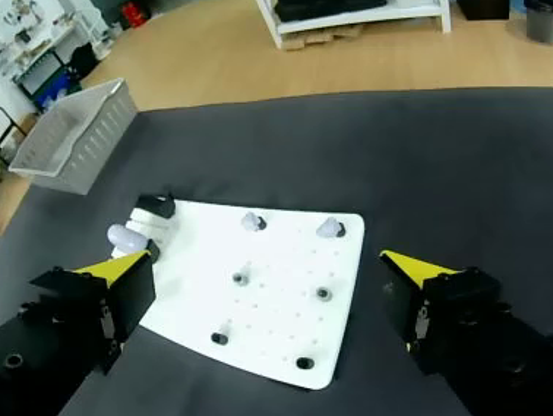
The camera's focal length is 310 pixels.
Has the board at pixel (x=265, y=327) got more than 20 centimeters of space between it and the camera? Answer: Yes.
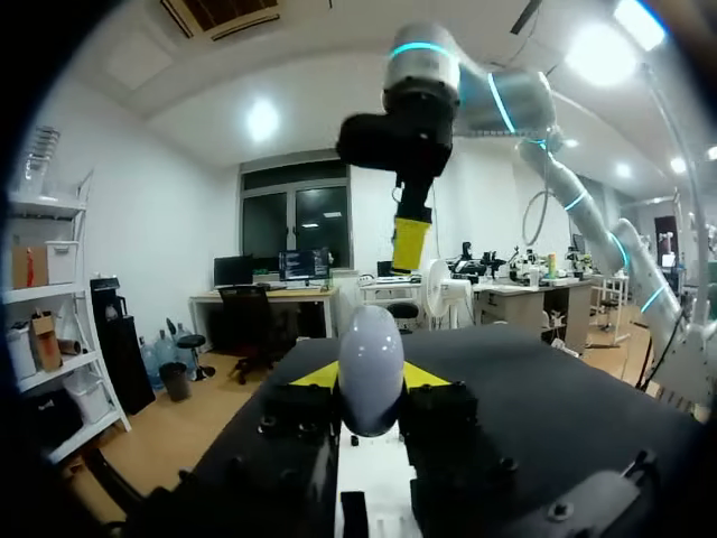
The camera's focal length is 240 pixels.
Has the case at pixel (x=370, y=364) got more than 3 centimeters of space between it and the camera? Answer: Yes.
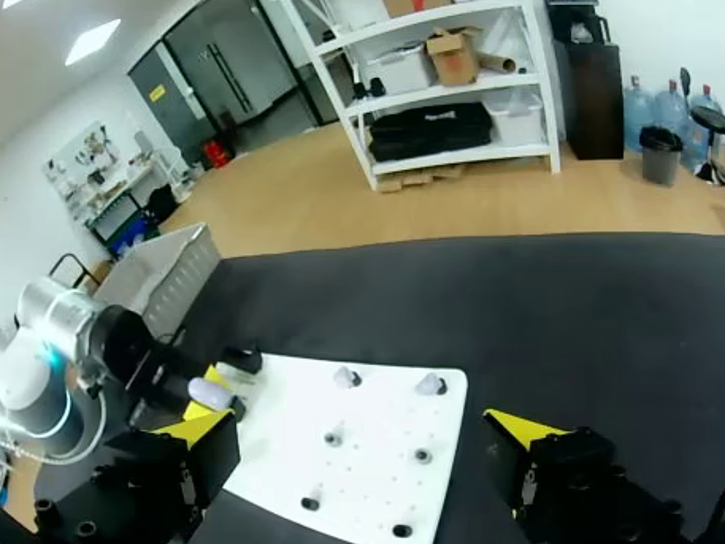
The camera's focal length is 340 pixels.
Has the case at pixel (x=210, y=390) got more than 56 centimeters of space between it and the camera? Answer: No.
